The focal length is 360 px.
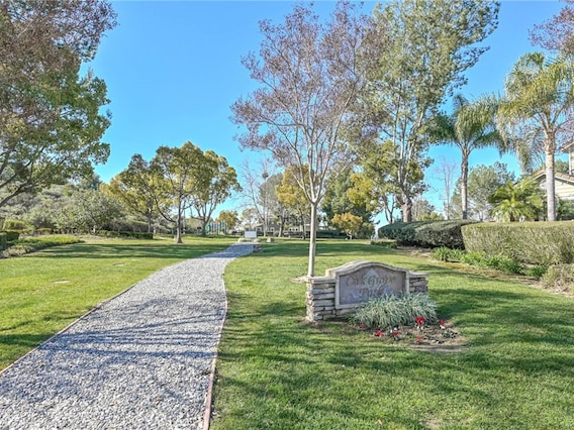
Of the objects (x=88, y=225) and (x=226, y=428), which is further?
(x=88, y=225)

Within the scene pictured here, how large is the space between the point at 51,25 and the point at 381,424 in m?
6.41

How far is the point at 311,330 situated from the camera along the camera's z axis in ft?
15.8

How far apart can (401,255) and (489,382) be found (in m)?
11.7

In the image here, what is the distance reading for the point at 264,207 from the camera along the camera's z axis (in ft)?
130

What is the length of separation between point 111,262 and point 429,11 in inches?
689

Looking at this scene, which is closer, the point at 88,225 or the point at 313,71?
the point at 313,71

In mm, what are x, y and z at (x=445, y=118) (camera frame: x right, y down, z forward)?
(8399, -5127, 19151)

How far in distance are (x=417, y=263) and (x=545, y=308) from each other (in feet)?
19.1

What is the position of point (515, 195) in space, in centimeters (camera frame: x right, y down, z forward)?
(1049, -90, 1656)

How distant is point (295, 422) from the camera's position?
265 centimetres

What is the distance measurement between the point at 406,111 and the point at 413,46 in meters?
3.05

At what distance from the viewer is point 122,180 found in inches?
1089

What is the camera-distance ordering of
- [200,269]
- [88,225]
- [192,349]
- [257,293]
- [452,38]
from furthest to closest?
[88,225]
[452,38]
[200,269]
[257,293]
[192,349]

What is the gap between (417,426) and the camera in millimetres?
2584

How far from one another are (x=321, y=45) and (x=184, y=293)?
19.7 feet

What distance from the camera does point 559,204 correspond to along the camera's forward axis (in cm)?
1664

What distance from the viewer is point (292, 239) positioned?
3304 centimetres

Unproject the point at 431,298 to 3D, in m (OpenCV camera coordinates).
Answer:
(2.44, 1.41, 6.10)

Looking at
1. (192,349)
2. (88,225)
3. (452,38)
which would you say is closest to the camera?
(192,349)

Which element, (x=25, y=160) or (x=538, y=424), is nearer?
(x=538, y=424)

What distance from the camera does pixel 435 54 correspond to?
56.1ft

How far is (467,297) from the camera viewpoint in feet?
21.1
